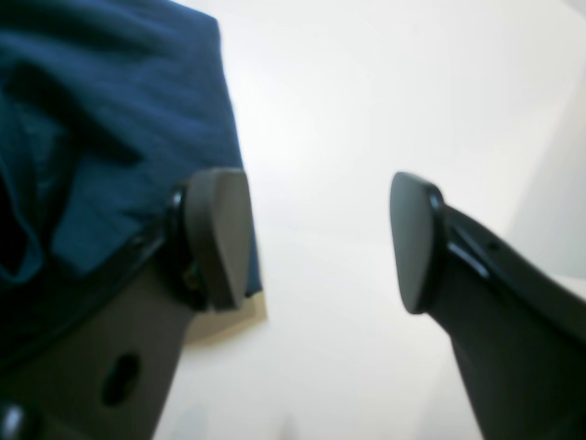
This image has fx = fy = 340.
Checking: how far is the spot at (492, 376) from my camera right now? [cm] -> Approximately 6.7 centimeters.
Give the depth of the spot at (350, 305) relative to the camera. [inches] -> Approximately 9.1 inches.
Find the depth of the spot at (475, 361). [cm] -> Approximately 7.2 centimeters.
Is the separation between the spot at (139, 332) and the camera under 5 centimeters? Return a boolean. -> False
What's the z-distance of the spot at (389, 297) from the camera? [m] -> Approximately 0.233 meters.
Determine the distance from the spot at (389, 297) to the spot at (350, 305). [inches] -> Approximately 1.1 inches.
